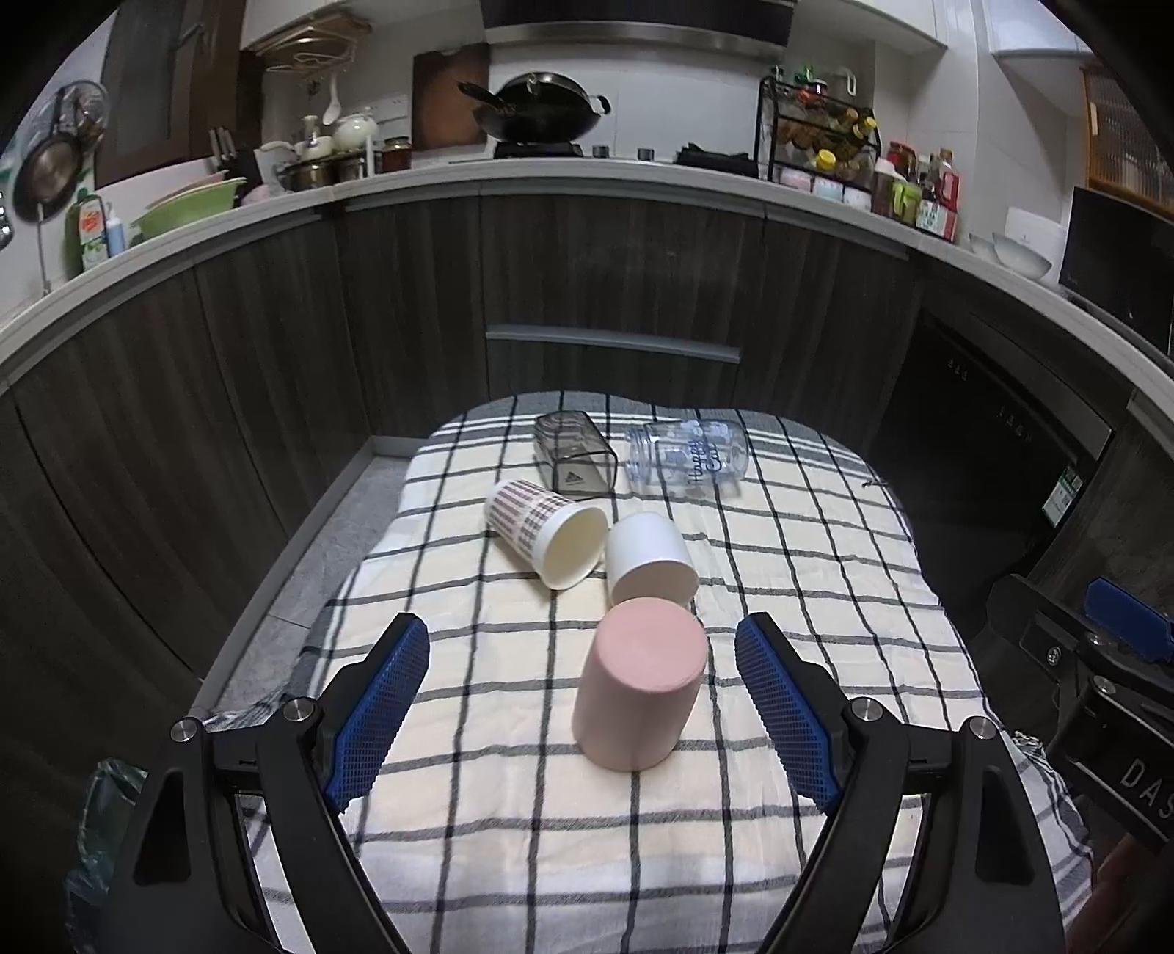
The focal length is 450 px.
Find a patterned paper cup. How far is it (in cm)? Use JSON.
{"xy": [560, 534], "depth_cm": 33.4}
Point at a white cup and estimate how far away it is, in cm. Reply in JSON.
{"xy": [646, 558], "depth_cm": 31.5}
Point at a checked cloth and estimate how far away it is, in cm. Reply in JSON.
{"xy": [491, 839], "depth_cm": 21.1}
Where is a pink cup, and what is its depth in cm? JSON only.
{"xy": [646, 660], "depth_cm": 20.4}
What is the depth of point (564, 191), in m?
0.758
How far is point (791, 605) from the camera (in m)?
0.361
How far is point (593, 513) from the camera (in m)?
0.352
